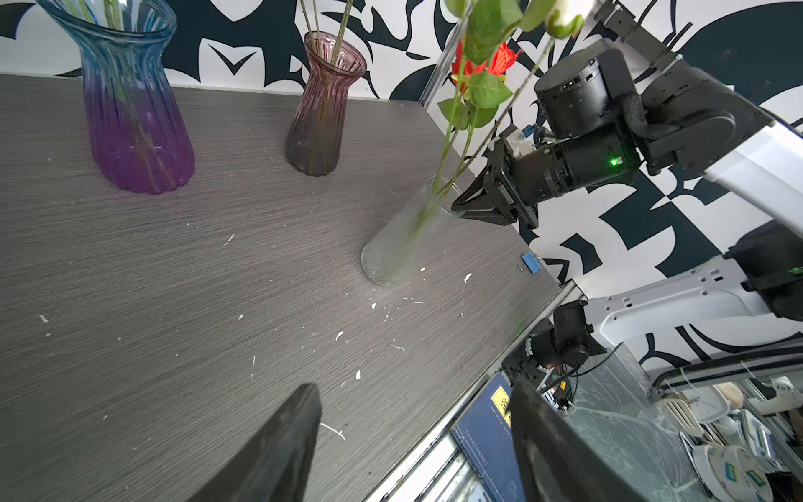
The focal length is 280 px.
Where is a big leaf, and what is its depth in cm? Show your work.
Location: (489, 91)
Opposite edges: (471, 100), (502, 78)
Size in the image = √((502 - 471)² + (100 - 78)²) = 38 px
Actual size ≈ 4.4 cm
Depth = focal length × actual size / size in the image = 280 × 4.4 / 38 = 32.4 cm
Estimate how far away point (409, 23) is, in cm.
75.8
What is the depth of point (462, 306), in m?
0.568
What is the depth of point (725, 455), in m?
0.607
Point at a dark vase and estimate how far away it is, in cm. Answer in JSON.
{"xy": [316, 129], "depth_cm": 49.4}
